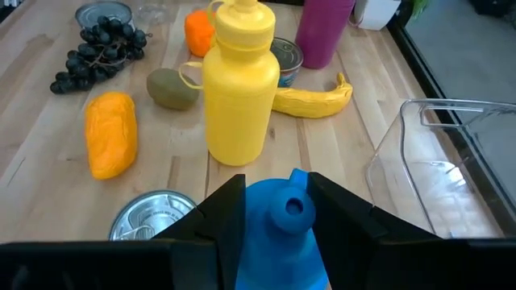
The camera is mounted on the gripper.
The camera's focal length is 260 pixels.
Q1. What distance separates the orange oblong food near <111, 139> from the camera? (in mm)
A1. It's about 279 mm away.

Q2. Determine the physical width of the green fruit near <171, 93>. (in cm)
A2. 4.5 cm, roughly.

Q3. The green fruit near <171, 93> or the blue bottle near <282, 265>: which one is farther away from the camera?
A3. The more distant is the green fruit.

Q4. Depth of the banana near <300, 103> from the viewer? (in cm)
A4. Roughly 36.6 cm from the viewpoint.

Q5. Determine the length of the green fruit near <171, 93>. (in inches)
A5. Around 2.6 in, longest side.

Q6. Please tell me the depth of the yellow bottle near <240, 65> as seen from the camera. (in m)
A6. Depth: 0.219 m.

